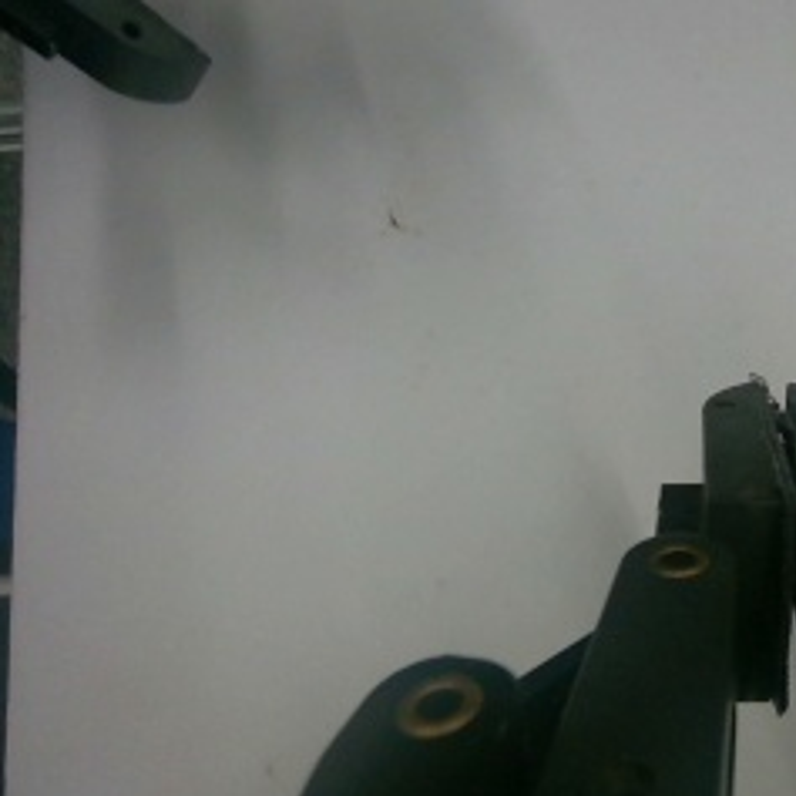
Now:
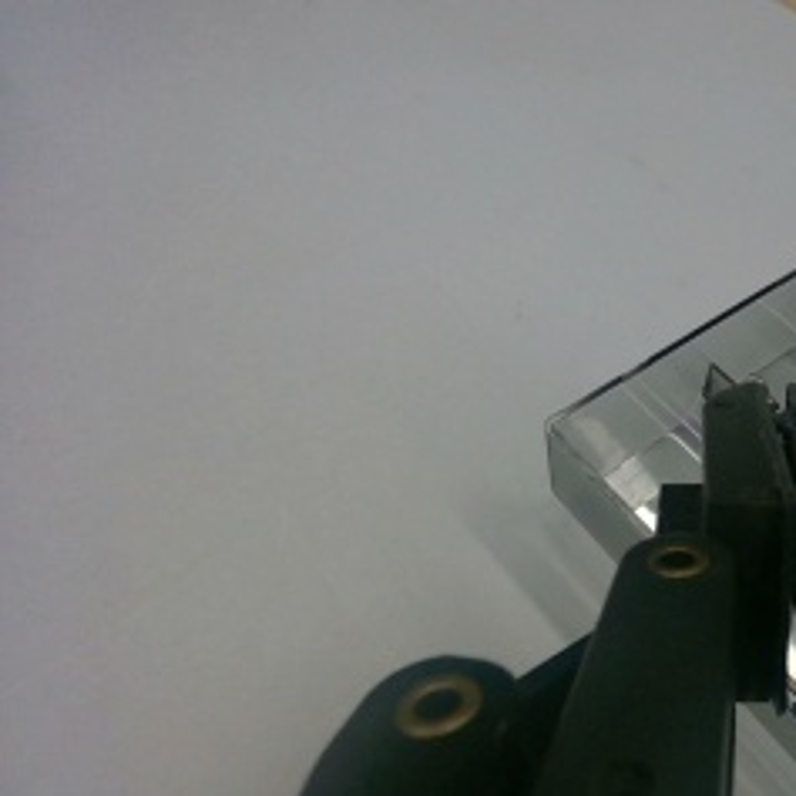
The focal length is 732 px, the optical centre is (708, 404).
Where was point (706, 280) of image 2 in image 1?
out of view
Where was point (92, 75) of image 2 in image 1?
[656, 85]
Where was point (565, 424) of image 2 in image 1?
out of view
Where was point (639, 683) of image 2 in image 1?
on the gripper
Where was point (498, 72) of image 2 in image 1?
out of view
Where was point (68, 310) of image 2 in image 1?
[615, 485]
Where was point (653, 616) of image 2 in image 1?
on the gripper
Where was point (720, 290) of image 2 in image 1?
out of view
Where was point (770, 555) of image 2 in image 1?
on the gripper
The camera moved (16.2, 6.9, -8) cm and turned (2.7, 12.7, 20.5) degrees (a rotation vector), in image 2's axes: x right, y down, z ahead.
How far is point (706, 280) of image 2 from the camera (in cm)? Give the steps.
In image 1: out of view, so can't triangulate
Estimated depth ≈ 29.3 cm
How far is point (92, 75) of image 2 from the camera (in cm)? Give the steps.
In image 1: (656, 85)
Lens distortion: small
Without the rotation = (656, 85) rotated by (-2.7, -12.7, -20.5) degrees = (384, 177)
Disparity in x = 384 − 92 = 292 px
Pixels from centre = 384 − 708 = -324 px
Depth = (focal length × move right − pixels from centre × move ahead) ÷ disparity = (732 × 16.2 − (-324) × (-8)) ÷ 292 = (11858.4 − 2592) ÷ 292 = 9266.4 ÷ 292 = 31.7 cm
